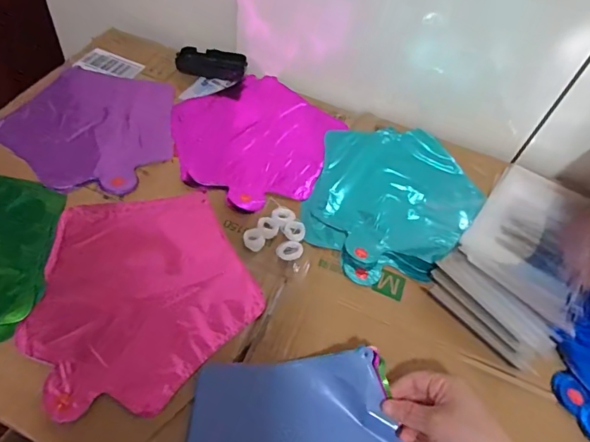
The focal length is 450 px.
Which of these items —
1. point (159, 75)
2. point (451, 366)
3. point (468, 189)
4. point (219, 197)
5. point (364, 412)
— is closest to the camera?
point (364, 412)

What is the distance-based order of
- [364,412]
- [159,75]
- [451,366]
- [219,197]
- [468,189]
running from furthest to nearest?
[159,75] > [468,189] > [219,197] > [451,366] > [364,412]

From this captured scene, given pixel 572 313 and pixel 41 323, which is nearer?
pixel 41 323

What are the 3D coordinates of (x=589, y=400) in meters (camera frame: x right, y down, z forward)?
(0.286, 0.175, 0.480)

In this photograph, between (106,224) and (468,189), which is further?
(468,189)

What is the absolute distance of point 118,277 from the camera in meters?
0.480

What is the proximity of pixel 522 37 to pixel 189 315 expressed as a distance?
0.535m

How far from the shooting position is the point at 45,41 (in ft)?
3.180

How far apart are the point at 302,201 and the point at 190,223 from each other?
0.147 meters

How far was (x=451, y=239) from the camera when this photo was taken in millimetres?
568

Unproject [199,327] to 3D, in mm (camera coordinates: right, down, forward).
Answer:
(-100, 109, 461)

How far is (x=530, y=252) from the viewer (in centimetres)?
57.7

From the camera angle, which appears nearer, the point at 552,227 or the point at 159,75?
the point at 552,227

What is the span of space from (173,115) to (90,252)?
251 mm

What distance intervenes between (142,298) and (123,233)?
91mm

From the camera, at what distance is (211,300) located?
48.0cm

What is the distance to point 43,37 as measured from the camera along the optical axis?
962mm

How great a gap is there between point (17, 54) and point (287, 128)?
0.703m

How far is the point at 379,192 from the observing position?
60.8 centimetres

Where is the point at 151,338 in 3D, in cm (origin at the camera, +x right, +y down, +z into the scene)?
(-14.6, 11.8, 44.8)

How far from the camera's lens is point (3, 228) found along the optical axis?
1.631 ft

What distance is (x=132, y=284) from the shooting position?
1.564ft

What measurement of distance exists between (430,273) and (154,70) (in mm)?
524
